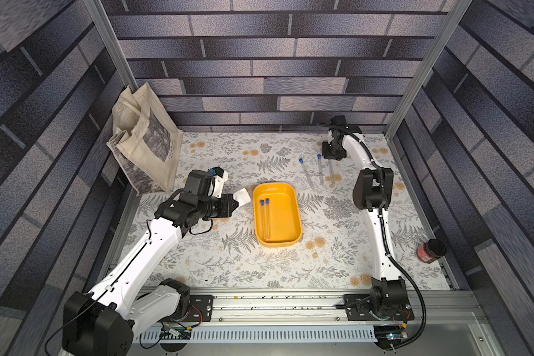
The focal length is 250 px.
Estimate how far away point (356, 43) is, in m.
0.94
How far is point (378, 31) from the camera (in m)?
0.90
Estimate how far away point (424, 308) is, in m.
0.72
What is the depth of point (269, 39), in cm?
92.9
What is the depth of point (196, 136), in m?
1.24
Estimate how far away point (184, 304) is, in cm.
66.6
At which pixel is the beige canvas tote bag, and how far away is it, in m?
(145, 142), 0.919 m
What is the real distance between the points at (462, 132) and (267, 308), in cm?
85.6
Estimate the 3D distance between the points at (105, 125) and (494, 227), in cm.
128.7
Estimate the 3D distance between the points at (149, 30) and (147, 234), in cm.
74.4
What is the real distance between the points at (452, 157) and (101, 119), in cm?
123.8
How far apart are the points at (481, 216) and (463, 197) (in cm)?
7.9
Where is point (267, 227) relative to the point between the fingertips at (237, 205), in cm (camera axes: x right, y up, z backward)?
10.1, -10.6, -12.0
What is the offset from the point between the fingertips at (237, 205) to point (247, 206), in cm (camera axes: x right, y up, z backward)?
2.5, -4.1, -18.4
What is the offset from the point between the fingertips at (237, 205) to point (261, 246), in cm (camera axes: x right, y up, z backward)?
7.7, -16.3, -8.1
